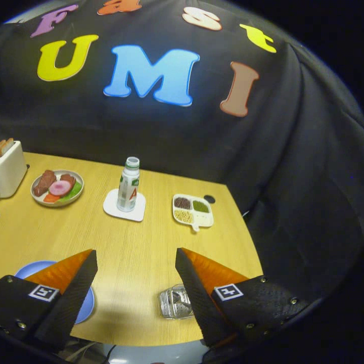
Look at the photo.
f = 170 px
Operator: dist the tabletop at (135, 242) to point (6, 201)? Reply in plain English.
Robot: Around 51.5 centimeters.
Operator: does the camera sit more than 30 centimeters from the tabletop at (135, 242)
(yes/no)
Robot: yes
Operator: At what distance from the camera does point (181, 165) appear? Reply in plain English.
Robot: The camera is 76.3 centimeters from point (181, 165).
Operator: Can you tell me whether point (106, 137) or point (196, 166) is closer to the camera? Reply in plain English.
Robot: Closer: point (106, 137)
